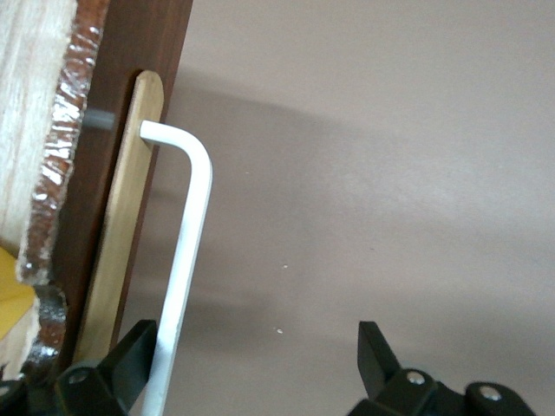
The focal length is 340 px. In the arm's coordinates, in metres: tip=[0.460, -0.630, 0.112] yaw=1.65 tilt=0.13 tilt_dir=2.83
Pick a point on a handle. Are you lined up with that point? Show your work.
Handle: at (187, 243)
Where the gripper would land: (261, 290)
Error right in the image ~ -0.026 m
Error up in the image ~ 0.049 m
Image right, in the arm's axes = (cos(yaw), sin(yaw)) = (cos(1.65), sin(1.65)) = (-0.079, 0.997)
Image up, in the arm's axes = (-sin(yaw), cos(yaw)) = (-0.997, -0.079)
Move = error right * image right + error up * image up = -0.026 * (-0.079, 0.997) + 0.049 * (-0.997, -0.079) = (-0.047, -0.030) m
New position = tip + move = (0.460, -0.630) + (-0.047, -0.030) = (0.413, -0.660) m
Length of the move = sqrt((-0.047)**2 + (-0.030)**2) = 0.056 m
Lined up (within 0.02 m)? 0.056 >= 0.02, so no
